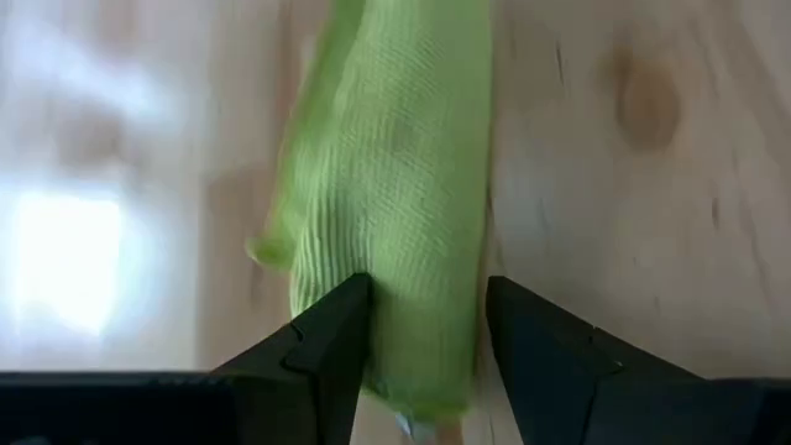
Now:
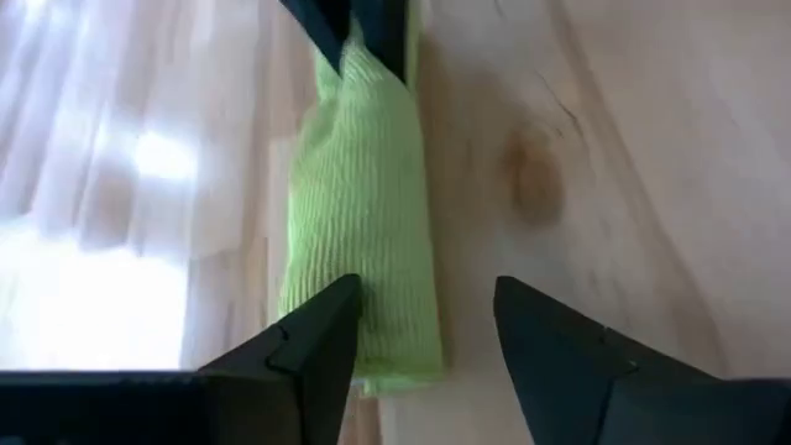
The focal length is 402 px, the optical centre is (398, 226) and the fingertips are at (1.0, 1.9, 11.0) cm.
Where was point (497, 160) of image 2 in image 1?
[599, 69]
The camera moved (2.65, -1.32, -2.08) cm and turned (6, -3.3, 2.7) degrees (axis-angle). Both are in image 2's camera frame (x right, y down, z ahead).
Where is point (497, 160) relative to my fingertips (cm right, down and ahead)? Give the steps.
Same point in image 1: (599, 69)
Lens distortion: small
Corrected for the turn = (599, 69) rotated by (-6, 3.3, -2.7) degrees = (614, 102)
Shift in x = 614 - 497 = 117 px
Pixels from centre = 614 - 398 = 216 px
Depth = (focal length * move right - pixels from centre * move ahead) / shift = (402 * 2.65 - 216 * (-2.08)) / 117 = (1065.3 - (-449.28)) / 117 = 1514.58 / 117 = 12.9 cm
Right of the camera = (x - centre x) * depth / focal length = (497 - 398) * 12.9 / 402 = 3.2 cm
Down from the camera = (y - centre y) * depth / focal length = (160 - 226) * 12.9 / 402 = -2.1 cm
From the fingertips = (right, down, depth) - fingertips = (3.2, -2.1, 12.9) - (1.0, 1.9, 11.0) = (2.2, -4.0, 1.9) cm
Between the fingers? no
